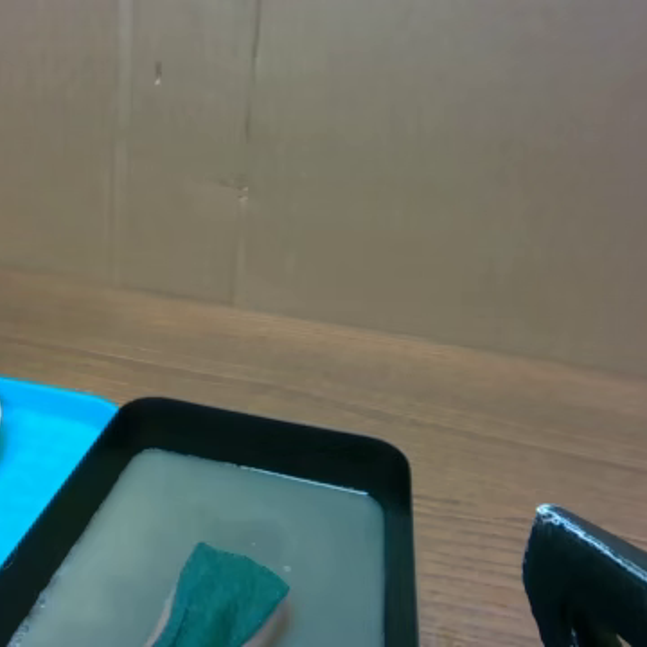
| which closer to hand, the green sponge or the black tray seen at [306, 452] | green sponge |
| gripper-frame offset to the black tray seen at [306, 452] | 0.040 m right, 0.166 m down, 0.241 m forward |
